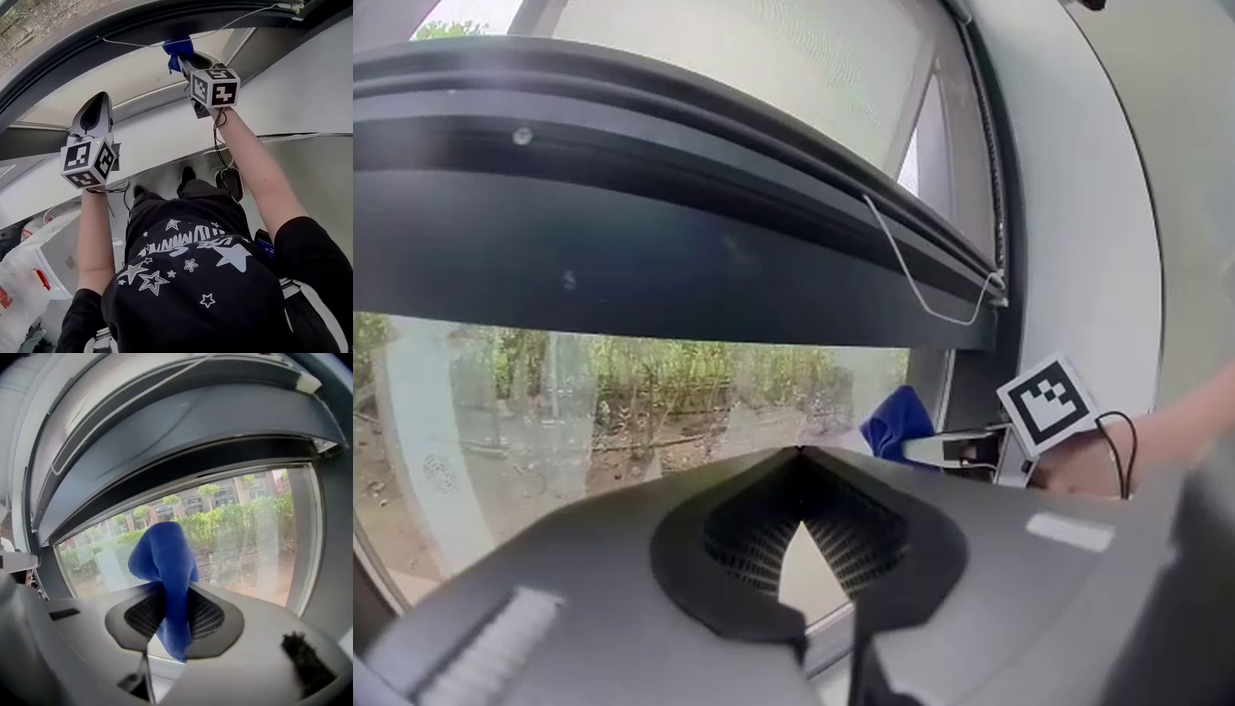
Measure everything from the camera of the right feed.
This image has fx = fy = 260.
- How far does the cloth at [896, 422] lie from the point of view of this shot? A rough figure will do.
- around 27 cm
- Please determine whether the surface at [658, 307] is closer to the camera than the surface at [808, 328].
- yes
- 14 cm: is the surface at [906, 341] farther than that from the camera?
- yes
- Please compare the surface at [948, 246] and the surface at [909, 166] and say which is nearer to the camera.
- the surface at [948, 246]
